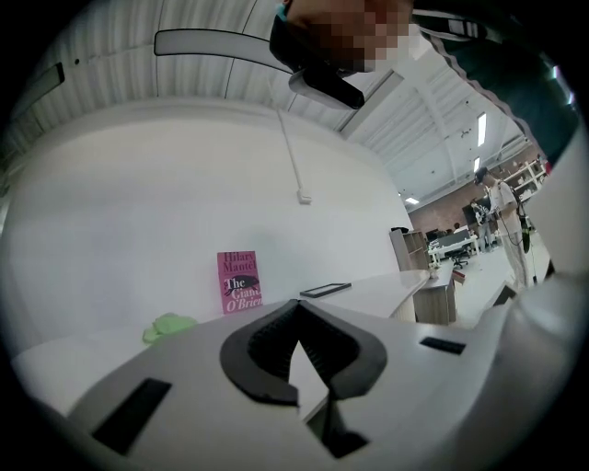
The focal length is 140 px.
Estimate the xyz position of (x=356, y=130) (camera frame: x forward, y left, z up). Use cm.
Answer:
(141.6, -78.1, 128.4)

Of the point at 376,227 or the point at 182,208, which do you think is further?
the point at 376,227

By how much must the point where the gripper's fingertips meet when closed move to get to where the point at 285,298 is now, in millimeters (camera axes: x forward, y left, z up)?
(500, 47, -254)

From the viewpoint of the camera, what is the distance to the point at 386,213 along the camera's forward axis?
1.376 metres

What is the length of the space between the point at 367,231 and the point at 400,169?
2.837 metres

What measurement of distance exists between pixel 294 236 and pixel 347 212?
1.769 feet

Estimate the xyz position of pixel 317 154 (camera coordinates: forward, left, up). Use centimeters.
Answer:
(115.3, -20.8, 71.5)

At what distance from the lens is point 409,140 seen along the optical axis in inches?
70.32

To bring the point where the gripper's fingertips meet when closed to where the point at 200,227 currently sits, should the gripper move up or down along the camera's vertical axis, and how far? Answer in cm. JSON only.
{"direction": "up", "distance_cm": 7.6}

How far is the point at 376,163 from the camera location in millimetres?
1876

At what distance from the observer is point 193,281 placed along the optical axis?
1.560ft

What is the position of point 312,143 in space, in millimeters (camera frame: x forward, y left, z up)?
(1189, -175, 850)

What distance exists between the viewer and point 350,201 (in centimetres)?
110.8

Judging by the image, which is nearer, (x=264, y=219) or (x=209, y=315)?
(x=209, y=315)

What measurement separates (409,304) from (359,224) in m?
0.765

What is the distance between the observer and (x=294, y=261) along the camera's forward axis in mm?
699

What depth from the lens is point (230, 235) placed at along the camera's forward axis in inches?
23.98

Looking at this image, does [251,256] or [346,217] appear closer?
[251,256]

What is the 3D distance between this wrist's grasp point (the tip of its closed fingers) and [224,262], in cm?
48.3

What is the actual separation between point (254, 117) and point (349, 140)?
126.2cm

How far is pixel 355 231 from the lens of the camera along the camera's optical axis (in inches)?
39.52

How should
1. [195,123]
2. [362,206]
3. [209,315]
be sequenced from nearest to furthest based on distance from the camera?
[209,315]
[195,123]
[362,206]

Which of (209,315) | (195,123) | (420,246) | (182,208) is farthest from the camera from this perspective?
(420,246)

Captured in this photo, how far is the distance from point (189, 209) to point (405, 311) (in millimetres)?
976

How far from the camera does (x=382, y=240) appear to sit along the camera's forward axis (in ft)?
3.752

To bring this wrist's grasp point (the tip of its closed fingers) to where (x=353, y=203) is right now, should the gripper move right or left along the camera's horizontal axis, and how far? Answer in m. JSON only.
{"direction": "right", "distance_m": 0.505}

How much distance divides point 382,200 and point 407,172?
97.23 inches
